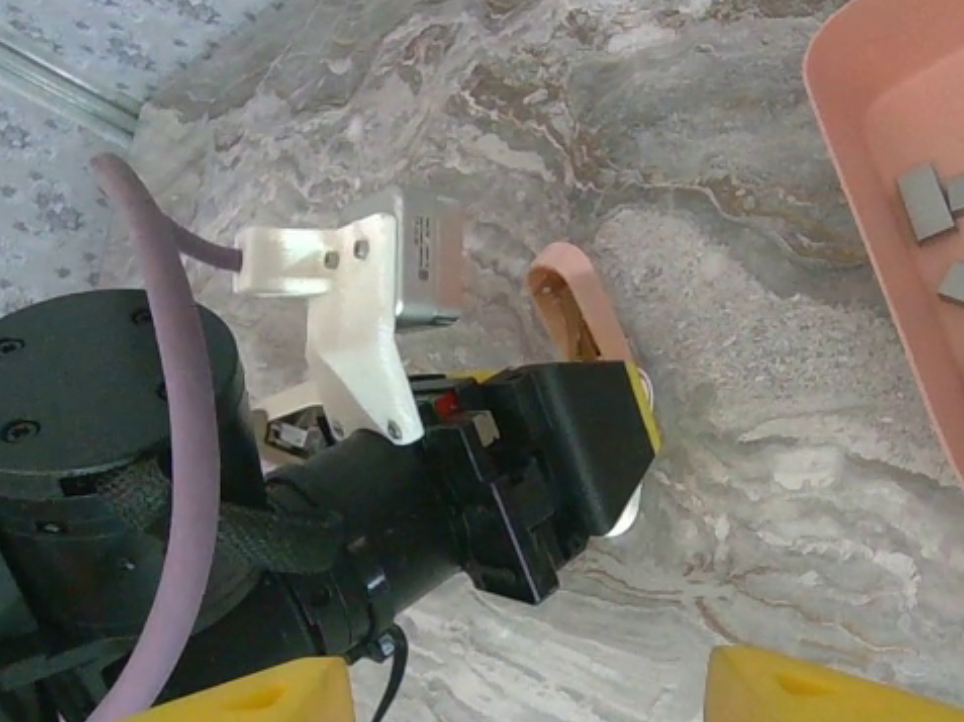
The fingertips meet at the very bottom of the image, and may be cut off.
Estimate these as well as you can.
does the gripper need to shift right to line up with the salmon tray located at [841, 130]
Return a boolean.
True
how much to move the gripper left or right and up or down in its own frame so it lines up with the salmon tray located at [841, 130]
Right 11.1 cm / up 3.8 cm.
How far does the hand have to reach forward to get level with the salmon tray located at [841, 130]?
21.4 cm.
